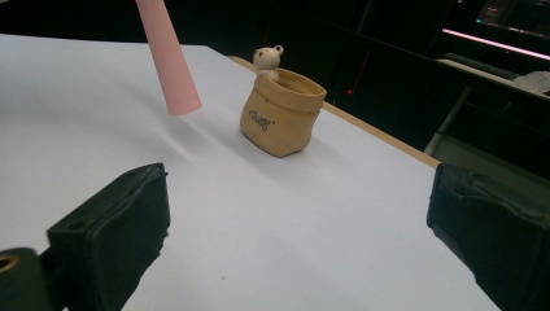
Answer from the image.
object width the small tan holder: 7.5cm
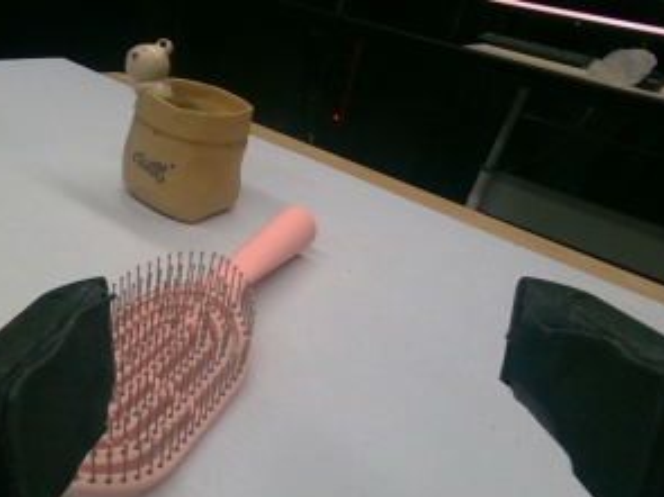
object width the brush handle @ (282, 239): 2.4cm
